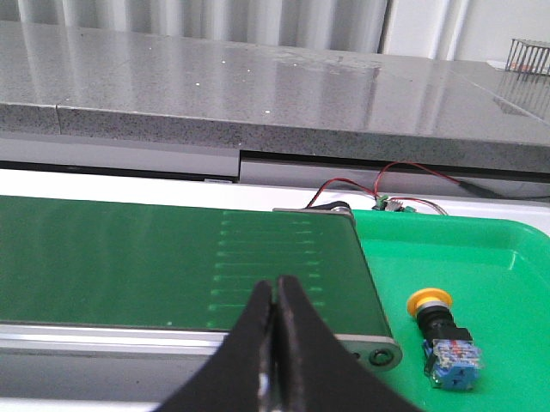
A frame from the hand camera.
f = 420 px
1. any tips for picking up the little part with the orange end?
Grip it gently around the black middle and lift straight up, in case it's delicate.
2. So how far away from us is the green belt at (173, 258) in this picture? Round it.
0.33m
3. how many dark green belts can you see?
Just one
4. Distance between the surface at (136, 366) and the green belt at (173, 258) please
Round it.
0.08m
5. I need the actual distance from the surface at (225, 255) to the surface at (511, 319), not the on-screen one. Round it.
0.27m
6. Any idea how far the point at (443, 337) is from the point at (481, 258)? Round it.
0.19m
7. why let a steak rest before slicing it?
Resting lets the juices settle back into the meat so fewer run out when you cut it.
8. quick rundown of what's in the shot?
A dark green conveyor belt in a metal frame, a bright green surface with a small black and blue part with an orange end, some red and black wires, and a grey speckled slab behind.
